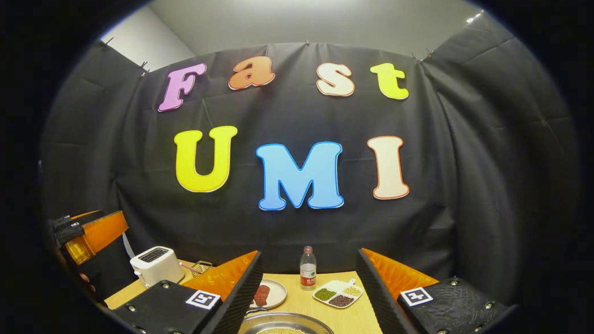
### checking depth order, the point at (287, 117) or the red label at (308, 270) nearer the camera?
The red label at (308, 270).

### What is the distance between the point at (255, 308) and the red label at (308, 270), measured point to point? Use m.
0.256 m.

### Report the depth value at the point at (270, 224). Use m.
0.717 m.

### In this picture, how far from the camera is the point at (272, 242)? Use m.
0.709 m.

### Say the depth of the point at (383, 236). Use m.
0.668 m.

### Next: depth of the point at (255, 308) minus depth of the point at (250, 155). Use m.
-0.326 m.

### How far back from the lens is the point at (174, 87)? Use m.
0.781 m.

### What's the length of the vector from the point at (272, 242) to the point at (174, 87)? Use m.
1.083 m.

